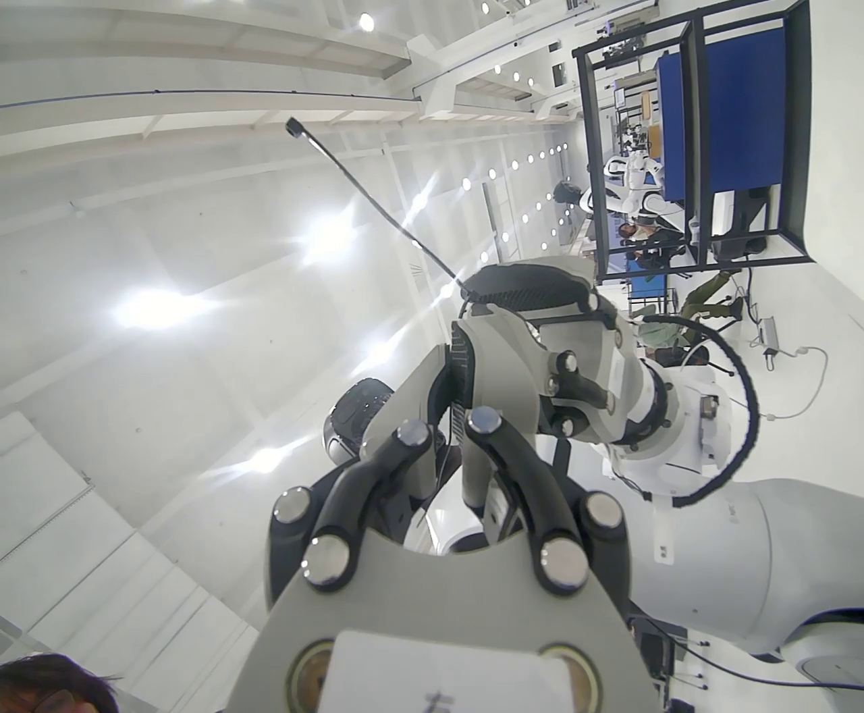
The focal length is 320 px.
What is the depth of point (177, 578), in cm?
354.4
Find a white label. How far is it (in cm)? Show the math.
Location: (664, 538)
Edges: (662, 495), (664, 563)
Span in pixels = sqrt((664 - 662)**2 + (563 - 495)**2) = 68 px
True span ~ 8.2 cm
Depth = focal length * true span / span in pixels = 320 * 8.2 / 68 = 38.6 cm
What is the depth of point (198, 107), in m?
3.300
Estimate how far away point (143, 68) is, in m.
3.134
